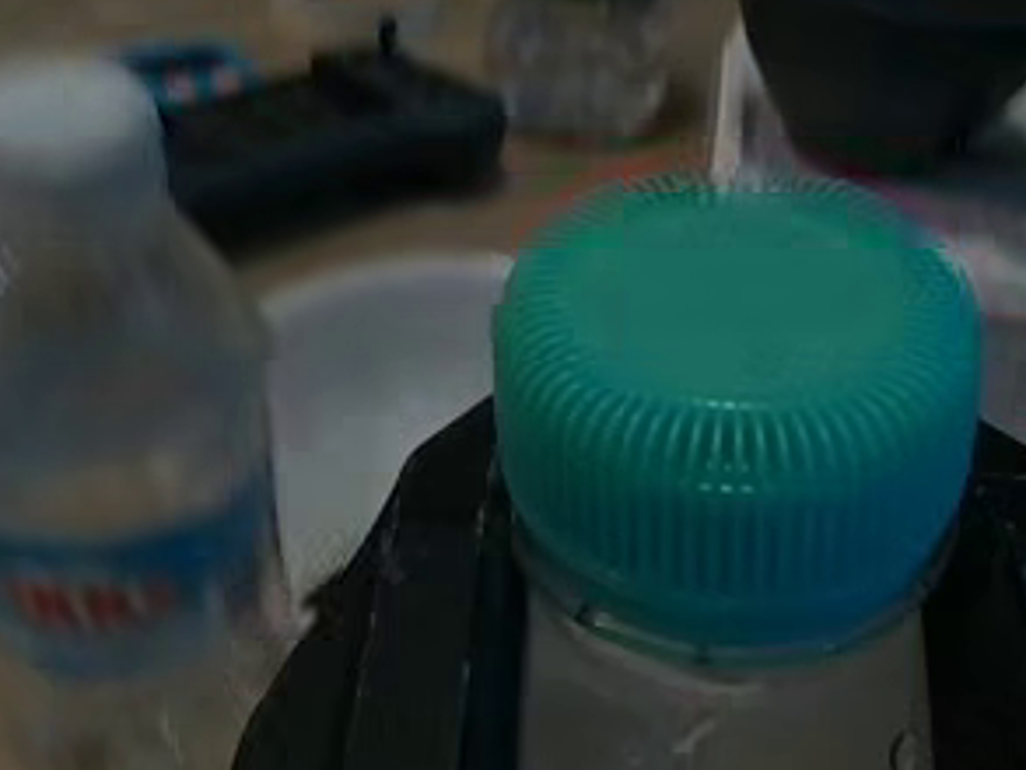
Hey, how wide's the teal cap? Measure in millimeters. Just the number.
26
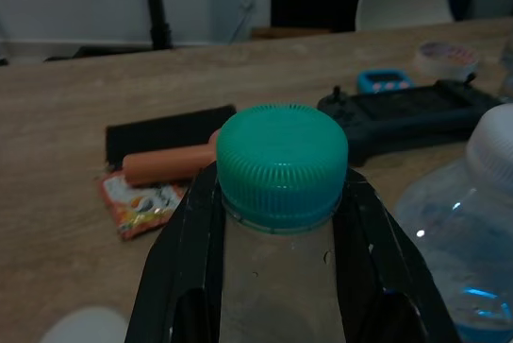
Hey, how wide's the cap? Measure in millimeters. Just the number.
27
